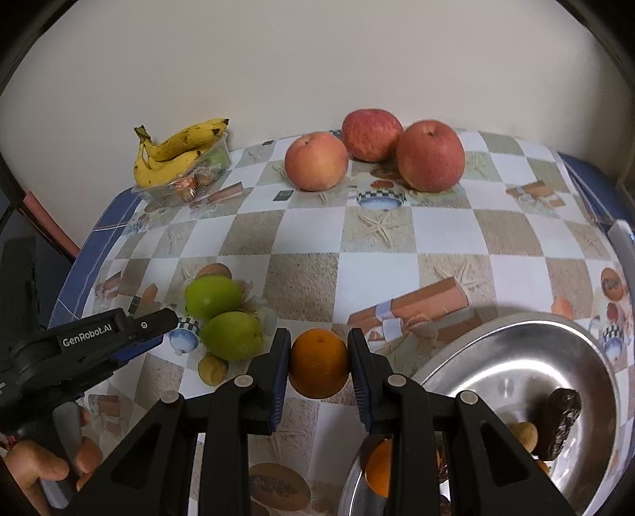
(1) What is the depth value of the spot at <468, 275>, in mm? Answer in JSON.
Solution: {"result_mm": 169}
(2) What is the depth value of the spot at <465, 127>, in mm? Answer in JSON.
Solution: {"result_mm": 282}
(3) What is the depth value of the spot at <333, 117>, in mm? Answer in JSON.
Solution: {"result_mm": 331}
